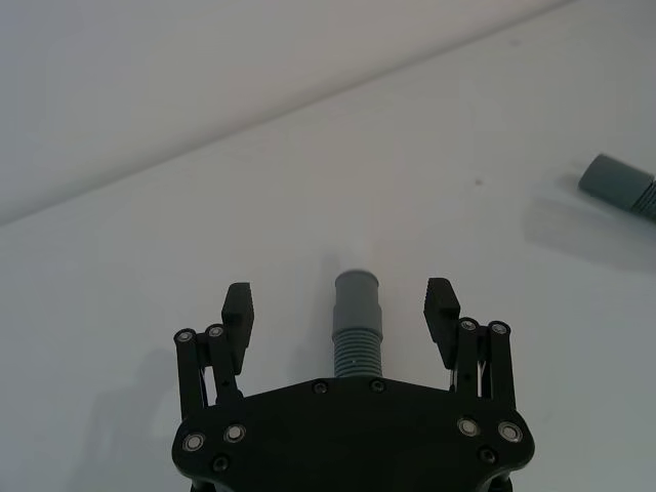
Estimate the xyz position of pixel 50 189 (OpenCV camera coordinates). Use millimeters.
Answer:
(-187, -40, 270)

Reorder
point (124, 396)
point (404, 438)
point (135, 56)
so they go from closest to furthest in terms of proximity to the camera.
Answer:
point (404, 438) < point (124, 396) < point (135, 56)

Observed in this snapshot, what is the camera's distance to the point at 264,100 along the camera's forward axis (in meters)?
0.347

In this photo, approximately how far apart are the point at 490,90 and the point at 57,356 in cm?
41.4

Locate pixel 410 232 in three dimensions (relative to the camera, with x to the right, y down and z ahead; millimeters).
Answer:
(53, -10, 255)

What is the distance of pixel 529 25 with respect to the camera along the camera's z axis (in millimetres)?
508

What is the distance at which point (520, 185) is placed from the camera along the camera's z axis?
303mm

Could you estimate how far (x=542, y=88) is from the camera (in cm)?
41.7

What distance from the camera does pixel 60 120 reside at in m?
0.247

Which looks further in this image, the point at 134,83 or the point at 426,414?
the point at 134,83

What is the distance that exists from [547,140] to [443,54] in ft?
0.528

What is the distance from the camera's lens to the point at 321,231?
0.248m

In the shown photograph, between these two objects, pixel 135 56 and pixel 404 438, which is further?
pixel 135 56

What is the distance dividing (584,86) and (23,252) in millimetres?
525

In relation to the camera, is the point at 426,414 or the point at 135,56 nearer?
the point at 426,414

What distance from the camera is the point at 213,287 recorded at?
8.88 inches

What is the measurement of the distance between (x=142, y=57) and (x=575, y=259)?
0.308 m

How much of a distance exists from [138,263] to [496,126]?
309 millimetres

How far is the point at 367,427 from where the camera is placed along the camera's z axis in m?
0.098

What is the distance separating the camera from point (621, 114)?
0.398 metres

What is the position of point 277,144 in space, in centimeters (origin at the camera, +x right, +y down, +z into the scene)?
(-3.7, -7.8, 30.3)

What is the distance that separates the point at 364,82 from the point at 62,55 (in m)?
0.247

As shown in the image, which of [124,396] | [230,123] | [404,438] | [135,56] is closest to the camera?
[404,438]
